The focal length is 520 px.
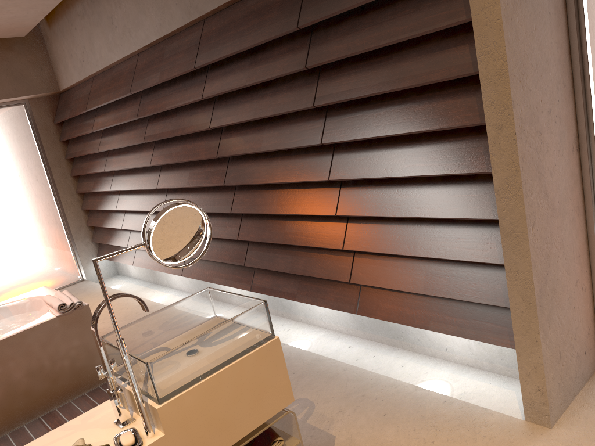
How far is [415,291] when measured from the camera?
245 centimetres

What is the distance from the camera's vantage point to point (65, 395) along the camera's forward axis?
297cm

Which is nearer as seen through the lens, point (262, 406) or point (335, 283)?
point (262, 406)

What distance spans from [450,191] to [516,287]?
0.52 m

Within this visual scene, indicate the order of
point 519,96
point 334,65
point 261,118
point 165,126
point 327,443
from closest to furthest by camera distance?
point 519,96
point 327,443
point 334,65
point 261,118
point 165,126

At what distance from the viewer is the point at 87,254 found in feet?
18.8

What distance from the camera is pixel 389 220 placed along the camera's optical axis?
8.33ft

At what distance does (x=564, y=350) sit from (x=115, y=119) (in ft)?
12.3

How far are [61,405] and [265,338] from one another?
2.00 m

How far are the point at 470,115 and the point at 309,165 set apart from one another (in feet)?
3.30

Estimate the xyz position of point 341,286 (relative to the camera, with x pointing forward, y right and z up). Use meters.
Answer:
(2.94, 0.25, -0.36)

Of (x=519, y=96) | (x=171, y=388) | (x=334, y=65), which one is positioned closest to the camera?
(x=171, y=388)

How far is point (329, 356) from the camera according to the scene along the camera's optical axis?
2.98 meters

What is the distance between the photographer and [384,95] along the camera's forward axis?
235 cm

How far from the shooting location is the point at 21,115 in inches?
208

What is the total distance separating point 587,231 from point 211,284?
117 inches

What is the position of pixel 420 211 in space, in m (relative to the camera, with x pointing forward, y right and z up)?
(2.29, 0.55, 0.05)

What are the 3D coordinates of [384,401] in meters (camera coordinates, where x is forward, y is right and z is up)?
(2.33, 0.39, -0.81)

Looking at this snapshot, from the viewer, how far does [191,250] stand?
1407 mm

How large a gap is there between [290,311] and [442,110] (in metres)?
1.96

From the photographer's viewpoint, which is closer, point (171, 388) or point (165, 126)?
point (171, 388)

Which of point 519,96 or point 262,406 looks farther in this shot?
point 519,96

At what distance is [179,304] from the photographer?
1.75 metres
